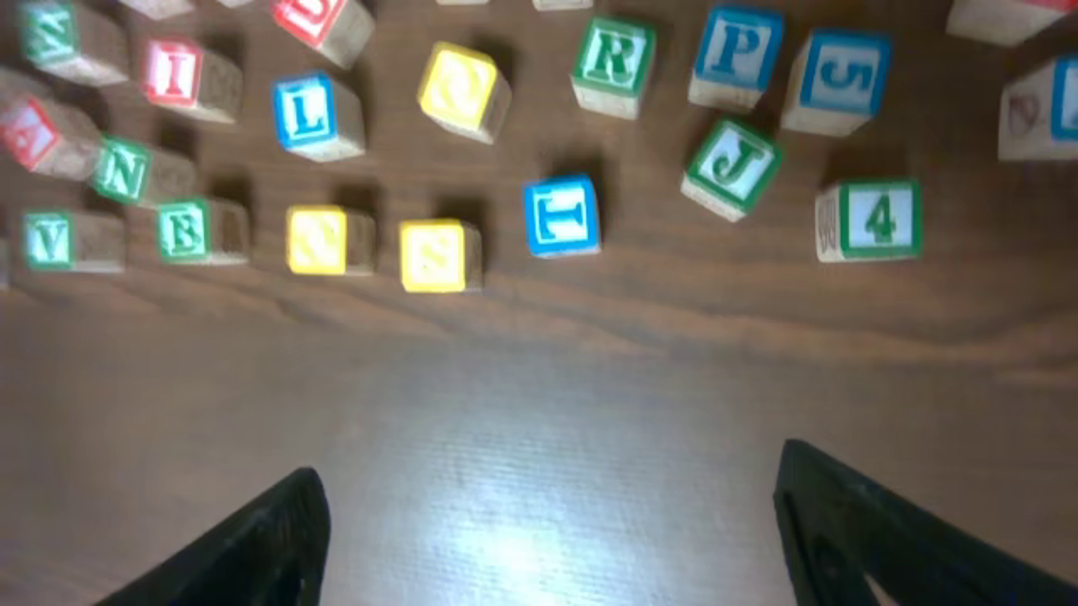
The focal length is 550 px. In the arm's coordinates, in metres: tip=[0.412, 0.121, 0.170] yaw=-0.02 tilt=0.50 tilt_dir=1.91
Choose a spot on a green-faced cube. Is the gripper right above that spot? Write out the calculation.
Green-faced cube: pixel (615, 59)
Spot straight below the gripper: (602, 383)
Gap right in the image ~ 0.007 m
Gap up in the image ~ 0.143 m
Image right, in the arm's axes = (cos(yaw), sin(yaw)) = (cos(-0.02), sin(-0.02)) = (1.000, -0.020)
Image up, in the arm's axes = (-sin(yaw), cos(yaw)) = (0.020, 1.000)
Move = gap right * image right + gap up * image up = 0.007 * (1.000, -0.020) + 0.143 * (0.020, 1.000) = (0.010, 0.143) m
Goal = tip + move = (0.412, 0.121) + (0.010, 0.143) = (0.422, 0.264) m
Length of the move = sqrt(0.010**2 + 0.143**2) = 0.143 m
Lined up (within 0.02 m)? 0.143 >= 0.02, so no
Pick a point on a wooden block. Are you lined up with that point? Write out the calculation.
Wooden block: pixel (866, 209)
Spot straight below the gripper: (602, 383)
Gap right in the image ~ 0.107 m
Gap up in the image ~ 0.077 m
Image right, in the arm's axes = (cos(yaw), sin(yaw)) = (cos(-0.02), sin(-0.02)) = (1.000, -0.020)
Image up, in the arm's axes = (-sin(yaw), cos(yaw)) = (0.020, 1.000)
Move = gap right * image right + gap up * image up = 0.107 * (1.000, -0.020) + 0.077 * (0.020, 1.000) = (0.109, 0.075) m
Goal = tip + move = (0.412, 0.121) + (0.109, 0.075) = (0.521, 0.196) m
Length of the move = sqrt(0.109**2 + 0.075**2) = 0.132 m
Lined up (within 0.02 m)? 0.132 >= 0.02, so no
